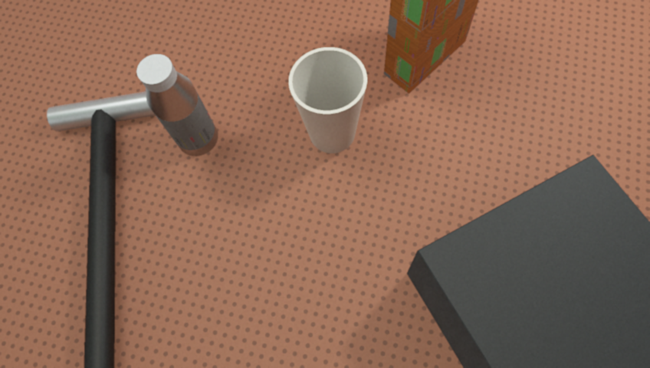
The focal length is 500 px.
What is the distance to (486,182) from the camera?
0.50m

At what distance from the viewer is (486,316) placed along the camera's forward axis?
0.37 m

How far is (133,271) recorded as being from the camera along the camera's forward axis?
19.09 inches

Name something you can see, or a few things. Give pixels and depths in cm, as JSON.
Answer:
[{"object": "hammer", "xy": [100, 212], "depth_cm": 48.3}, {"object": "cup", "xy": [329, 90], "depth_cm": 50.1}, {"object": "bottle", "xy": [177, 106], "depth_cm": 44.4}]

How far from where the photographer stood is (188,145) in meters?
0.50

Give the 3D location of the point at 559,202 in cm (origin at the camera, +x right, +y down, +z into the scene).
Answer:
(18.8, 1.5, 39.6)

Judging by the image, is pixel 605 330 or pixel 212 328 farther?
pixel 212 328

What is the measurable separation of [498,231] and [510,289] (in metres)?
0.05

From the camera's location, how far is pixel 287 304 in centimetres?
46.5

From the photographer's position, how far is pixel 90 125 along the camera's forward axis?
1.771 ft

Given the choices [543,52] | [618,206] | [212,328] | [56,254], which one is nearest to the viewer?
[618,206]

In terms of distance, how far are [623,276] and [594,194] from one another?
6.7 cm

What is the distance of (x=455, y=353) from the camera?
17.14 inches

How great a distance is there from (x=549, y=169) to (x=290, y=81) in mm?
276

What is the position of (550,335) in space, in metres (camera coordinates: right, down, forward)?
(0.164, 0.110, 0.359)

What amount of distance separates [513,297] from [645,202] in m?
0.22

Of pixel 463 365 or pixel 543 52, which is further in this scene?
pixel 543 52

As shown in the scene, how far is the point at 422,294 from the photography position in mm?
447
